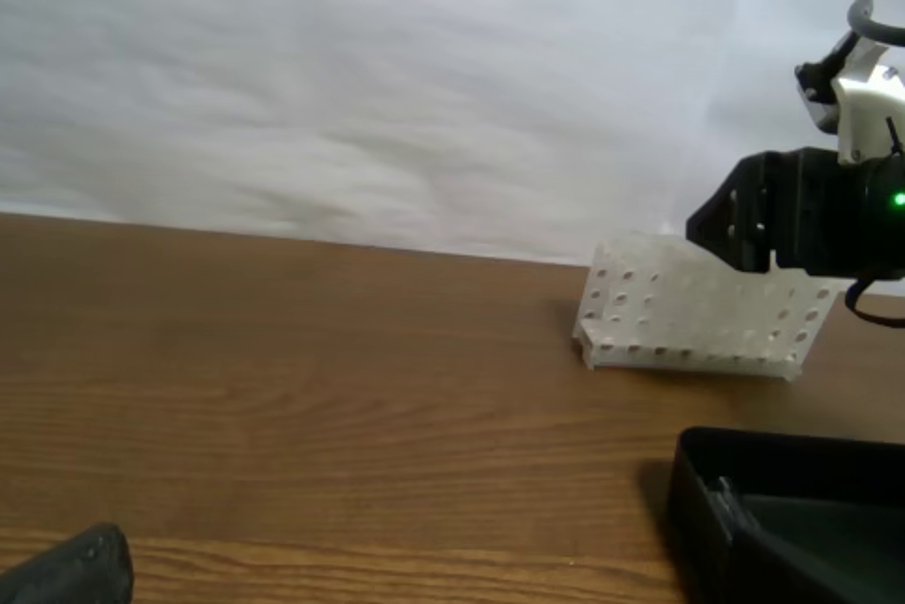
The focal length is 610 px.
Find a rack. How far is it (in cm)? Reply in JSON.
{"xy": [701, 314], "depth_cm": 46.0}
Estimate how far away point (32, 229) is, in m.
0.57
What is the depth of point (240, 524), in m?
0.31
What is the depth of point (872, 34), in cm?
30.7
